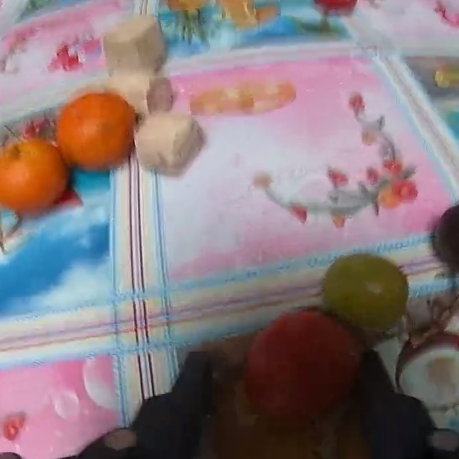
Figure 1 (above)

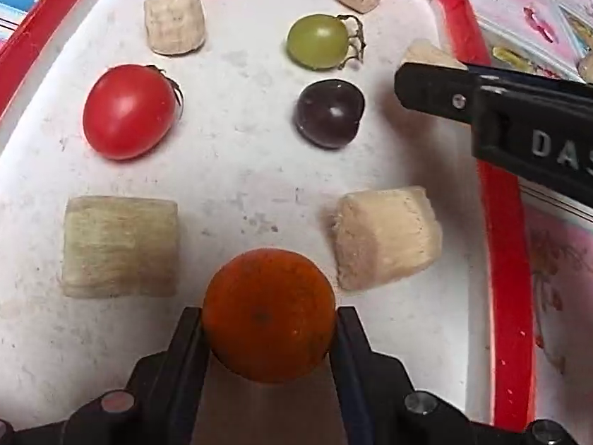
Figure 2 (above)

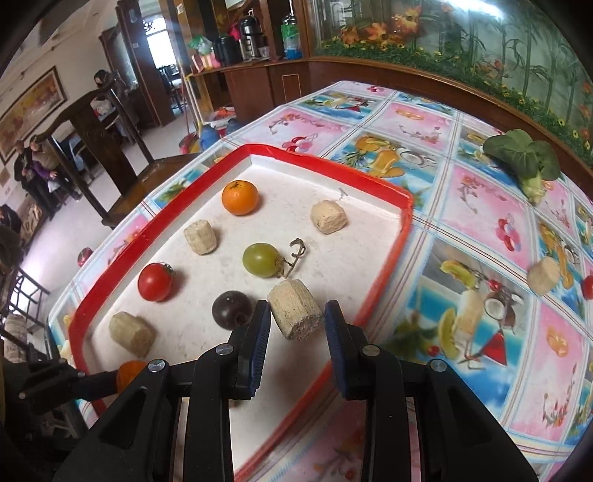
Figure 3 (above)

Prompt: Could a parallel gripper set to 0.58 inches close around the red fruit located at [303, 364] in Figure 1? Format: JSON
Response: {"result": false}

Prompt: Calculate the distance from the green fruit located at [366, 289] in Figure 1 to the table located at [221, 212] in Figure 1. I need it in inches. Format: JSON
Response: {"result_in": 2.6}

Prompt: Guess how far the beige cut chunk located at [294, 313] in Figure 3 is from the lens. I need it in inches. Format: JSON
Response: {"result_in": 4.3}

